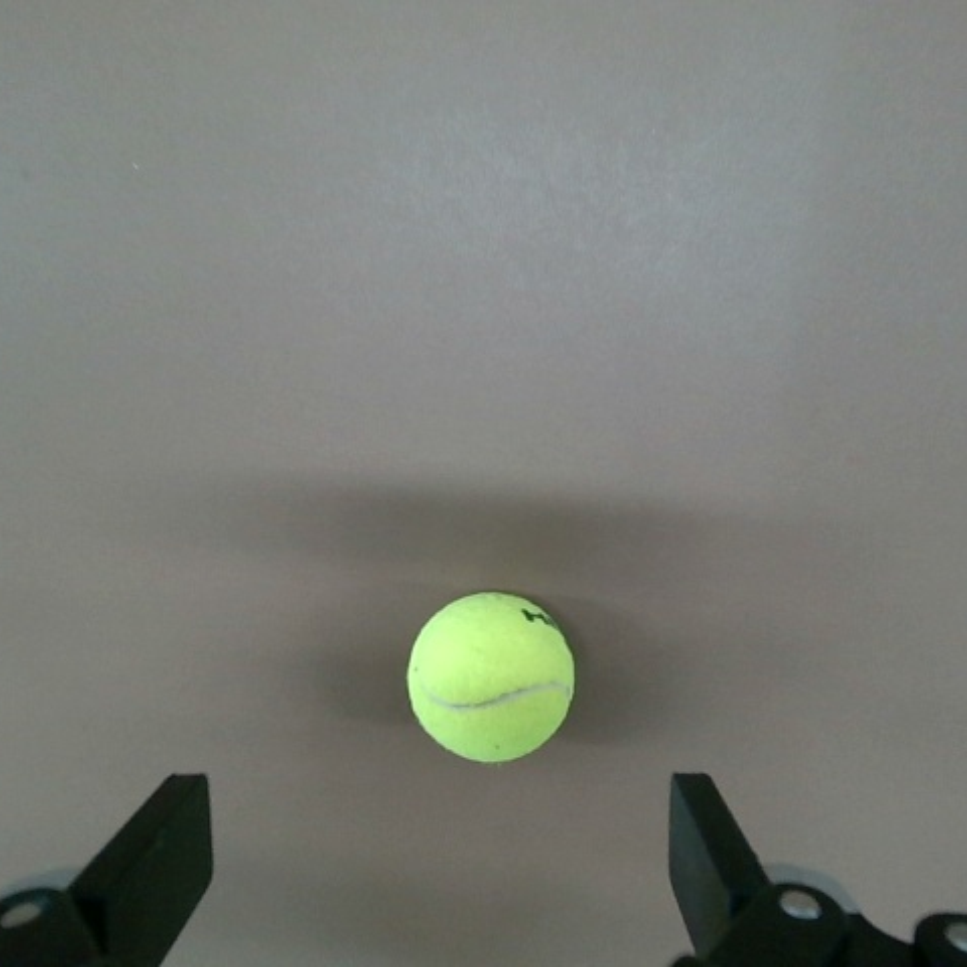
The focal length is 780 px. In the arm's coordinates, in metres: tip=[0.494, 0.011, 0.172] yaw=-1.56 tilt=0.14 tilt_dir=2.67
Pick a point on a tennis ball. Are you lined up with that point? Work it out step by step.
Tennis ball: at (492, 665)
Where the gripper would land: (493, 553)
Gap right in the picture ≈ 0.003 m
Gap up in the picture ≈ -0.029 m
Picture right, in the arm's axes = (cos(yaw), sin(yaw)) = (cos(-1.56), sin(-1.56)) = (0.011, -1.000)
Picture up, in the arm's axes = (-sin(yaw), cos(yaw)) = (1.000, 0.011)
Move = gap right × picture right + gap up × picture up = 0.003 × (0.011, -1.000) + (-0.029) × (1.000, 0.011) = (-0.029, -0.003) m
New position = tip + move = (0.494, 0.011) + (-0.029, -0.003) = (0.465, 0.008) m
Length of the move = √((-0.029)² + (-0.003)²) = 0.029 m
Lined up (within 0.02 m)? 0.029 ≥ 0.02, so no
